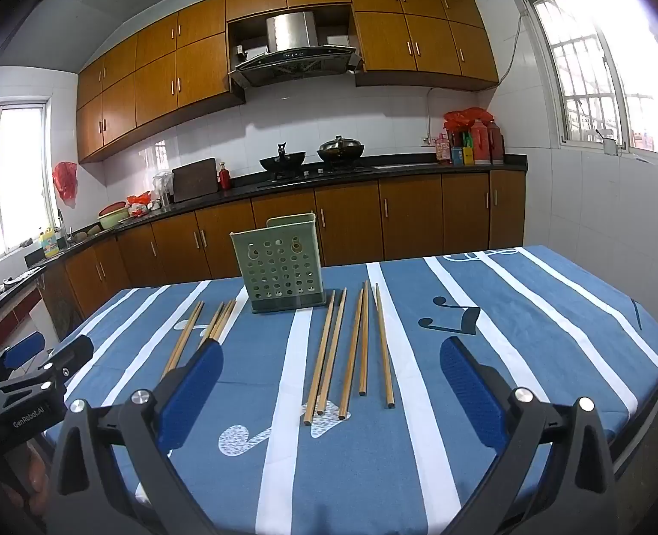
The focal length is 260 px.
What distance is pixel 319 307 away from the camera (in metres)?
0.438

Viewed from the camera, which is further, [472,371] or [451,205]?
[451,205]

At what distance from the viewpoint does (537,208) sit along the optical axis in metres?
1.425

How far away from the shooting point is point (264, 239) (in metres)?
0.389

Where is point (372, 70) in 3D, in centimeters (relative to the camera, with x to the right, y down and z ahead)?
(28.7, -133.3, 140.6)

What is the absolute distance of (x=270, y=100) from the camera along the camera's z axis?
175.0 centimetres

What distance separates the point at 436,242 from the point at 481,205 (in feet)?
1.420

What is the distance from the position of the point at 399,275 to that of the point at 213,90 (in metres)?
1.757

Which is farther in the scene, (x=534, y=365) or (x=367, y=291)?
(x=367, y=291)

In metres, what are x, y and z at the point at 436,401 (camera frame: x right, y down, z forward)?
(0.109, 0.135, 0.226)

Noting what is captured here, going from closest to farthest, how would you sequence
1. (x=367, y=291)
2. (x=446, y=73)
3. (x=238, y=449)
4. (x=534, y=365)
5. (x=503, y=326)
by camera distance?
(x=238, y=449)
(x=534, y=365)
(x=503, y=326)
(x=367, y=291)
(x=446, y=73)

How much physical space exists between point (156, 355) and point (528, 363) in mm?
528

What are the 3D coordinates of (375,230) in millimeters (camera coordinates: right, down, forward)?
(283, -226, 1598)

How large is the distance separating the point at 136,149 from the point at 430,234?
8.562 feet

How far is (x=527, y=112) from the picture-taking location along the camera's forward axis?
1218 millimetres

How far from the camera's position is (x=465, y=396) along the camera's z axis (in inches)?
3.17

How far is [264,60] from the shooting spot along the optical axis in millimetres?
1267

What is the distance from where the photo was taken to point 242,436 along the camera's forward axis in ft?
0.696

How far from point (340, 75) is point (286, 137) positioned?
2.253 feet

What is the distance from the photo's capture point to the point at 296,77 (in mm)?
1648

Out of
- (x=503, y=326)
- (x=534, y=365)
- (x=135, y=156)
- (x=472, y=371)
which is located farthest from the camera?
(x=135, y=156)

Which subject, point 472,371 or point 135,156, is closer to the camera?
point 472,371

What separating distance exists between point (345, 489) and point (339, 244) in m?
1.498
